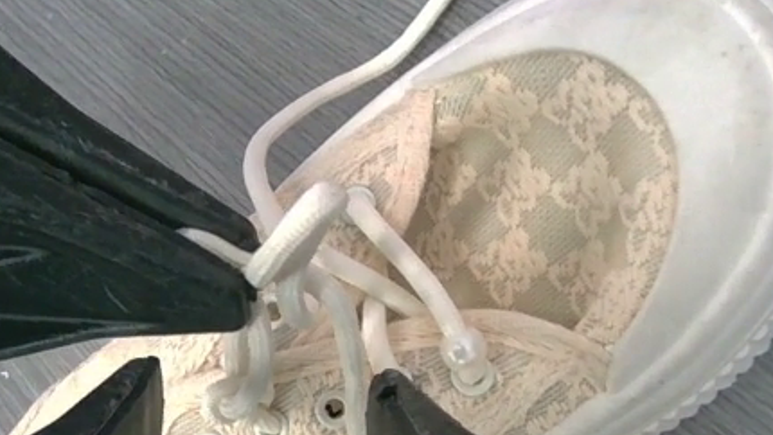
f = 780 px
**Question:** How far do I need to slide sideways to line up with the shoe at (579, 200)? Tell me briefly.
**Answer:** Around 6.6 cm right.

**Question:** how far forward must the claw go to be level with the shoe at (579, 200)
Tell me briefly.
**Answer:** The shoe at (579, 200): 3.5 cm.

